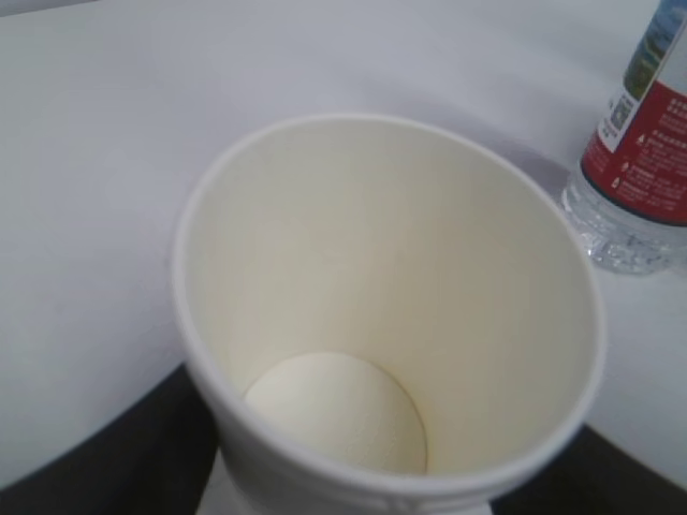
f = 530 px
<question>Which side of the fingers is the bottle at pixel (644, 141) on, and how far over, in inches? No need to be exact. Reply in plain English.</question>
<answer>For the fingers to line up with the bottle at pixel (644, 141), the hand should shift 5 inches to the right.</answer>
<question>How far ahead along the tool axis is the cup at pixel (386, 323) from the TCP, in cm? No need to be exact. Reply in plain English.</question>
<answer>Looking down the gripper's axis, the fingertips are behind the cup at pixel (386, 323) by 3 centimeters.</answer>
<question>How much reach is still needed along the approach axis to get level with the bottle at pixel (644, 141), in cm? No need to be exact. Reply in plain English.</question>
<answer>To be level with the bottle at pixel (644, 141), the gripper must still advance 11 centimeters.</answer>
